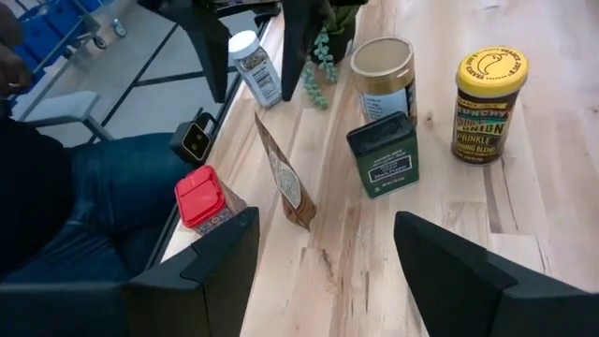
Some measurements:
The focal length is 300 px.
From the lens, the spot at (102,122) is about 219 centimeters away.
The camera sees the spot at (88,34) at a depth of 299 centimeters.
Given the spot at (215,25) and the spot at (255,49), the farther one from the lens is the spot at (255,49).
In this image, the depth of the spot at (130,112) is roughly 213 centimeters.
As for the spot at (511,149) and the spot at (470,98), the farther away is the spot at (511,149).
